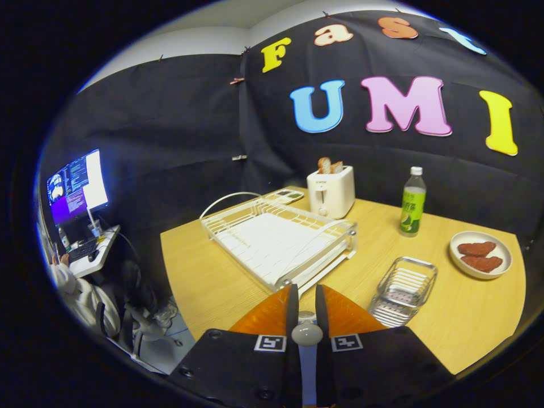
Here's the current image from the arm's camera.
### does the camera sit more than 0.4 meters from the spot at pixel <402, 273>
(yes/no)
No.

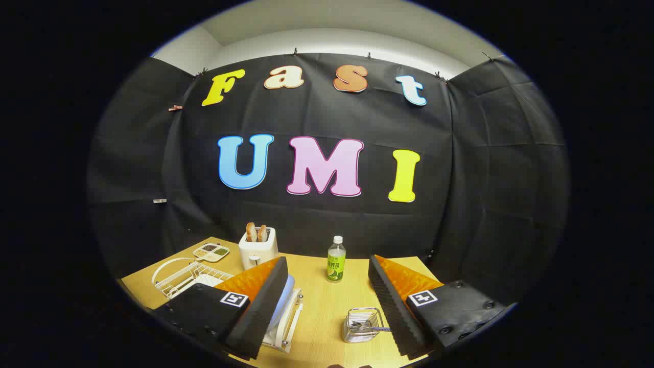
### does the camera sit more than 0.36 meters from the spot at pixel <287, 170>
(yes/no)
Yes.

